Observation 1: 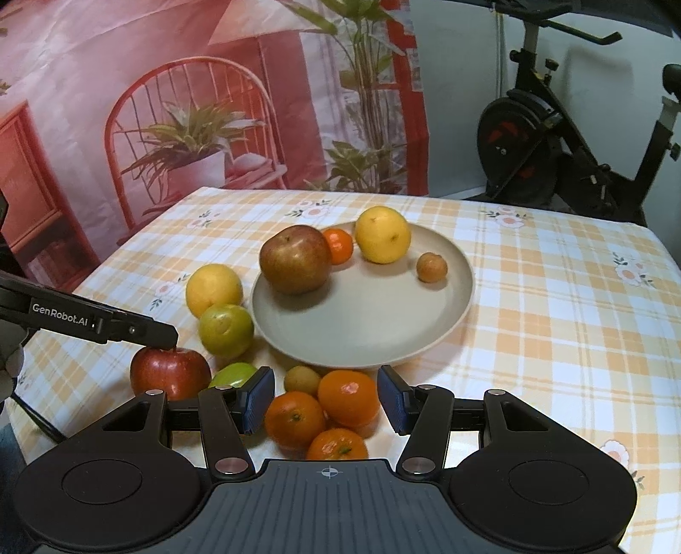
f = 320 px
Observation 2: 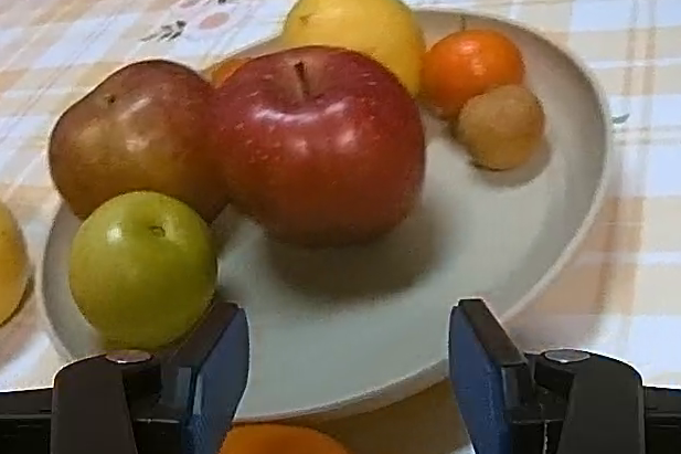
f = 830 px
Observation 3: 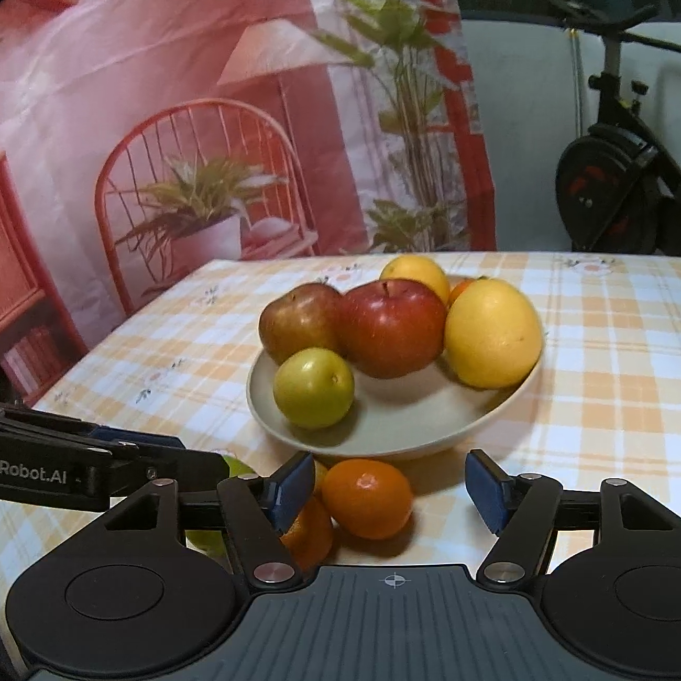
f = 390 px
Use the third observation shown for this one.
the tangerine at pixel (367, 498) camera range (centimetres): 15.6
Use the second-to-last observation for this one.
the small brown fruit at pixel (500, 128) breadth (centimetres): 3.0
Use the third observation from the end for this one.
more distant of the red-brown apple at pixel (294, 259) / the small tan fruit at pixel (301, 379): red-brown apple
